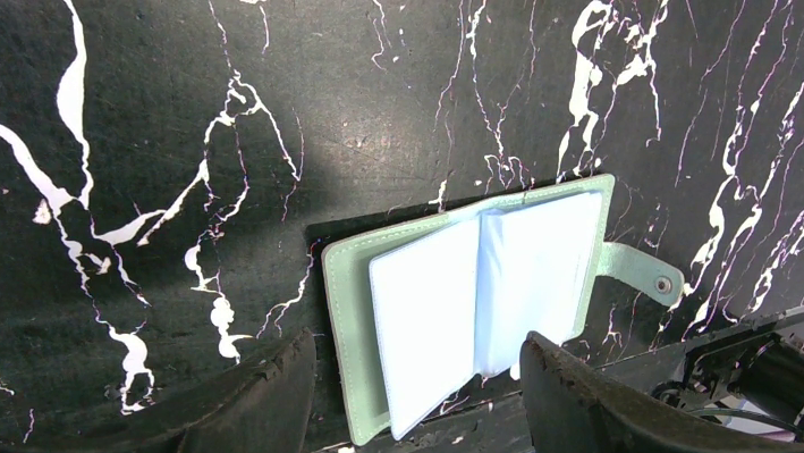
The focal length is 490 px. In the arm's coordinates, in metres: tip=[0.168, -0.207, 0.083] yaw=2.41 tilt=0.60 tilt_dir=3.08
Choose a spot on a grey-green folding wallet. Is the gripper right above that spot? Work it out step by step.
Grey-green folding wallet: at (617, 261)
Where the gripper would land: (349, 260)
Offset right in the picture: about 0.161 m
Offset up in the picture: about -0.041 m
Picture right, in the arm's axes = (cos(yaw), sin(yaw)) = (cos(2.41), sin(2.41)) = (-0.744, 0.668)
Picture up, in the arm's axes = (-sin(yaw), cos(yaw)) = (-0.668, -0.744)
Move = offset right * picture right + offset up * picture up = 0.161 * (-0.744, 0.668) + (-0.041) * (-0.668, -0.744) = (-0.092, 0.138) m
Target = tip + move = (0.168, -0.207) + (-0.092, 0.138) = (0.076, -0.069) m
Distance to move = sqrt((-0.092)^2 + 0.138^2) = 0.166 m
Lined up (within 0.02 m)? 0.166 >= 0.02, so no
